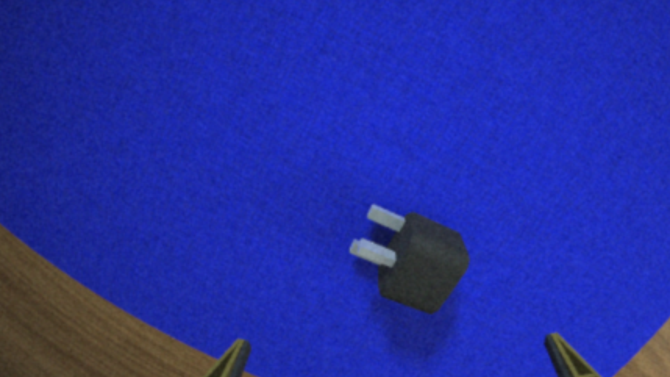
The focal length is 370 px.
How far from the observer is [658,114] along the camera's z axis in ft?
0.50

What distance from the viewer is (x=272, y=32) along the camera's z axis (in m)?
0.16

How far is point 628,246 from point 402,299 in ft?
0.51

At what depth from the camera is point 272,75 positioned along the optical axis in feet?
0.56

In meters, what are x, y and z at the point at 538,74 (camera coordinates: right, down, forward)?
(0.096, -0.058, 0.156)

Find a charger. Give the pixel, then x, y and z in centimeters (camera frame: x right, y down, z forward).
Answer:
(416,260), at (3.6, 3.2, 16.1)

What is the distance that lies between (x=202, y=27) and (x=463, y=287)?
20.0 centimetres

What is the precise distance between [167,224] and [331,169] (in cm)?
10.5

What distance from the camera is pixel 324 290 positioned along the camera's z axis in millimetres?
213

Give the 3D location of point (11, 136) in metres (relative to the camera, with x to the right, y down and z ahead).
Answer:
(-0.235, -0.042, 0.199)

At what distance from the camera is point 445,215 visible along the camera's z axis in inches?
7.41

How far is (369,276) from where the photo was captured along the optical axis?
206 millimetres

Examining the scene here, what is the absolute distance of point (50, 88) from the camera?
0.18 meters

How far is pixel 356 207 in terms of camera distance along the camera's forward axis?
0.19 metres

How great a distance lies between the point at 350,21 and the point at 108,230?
0.633 feet
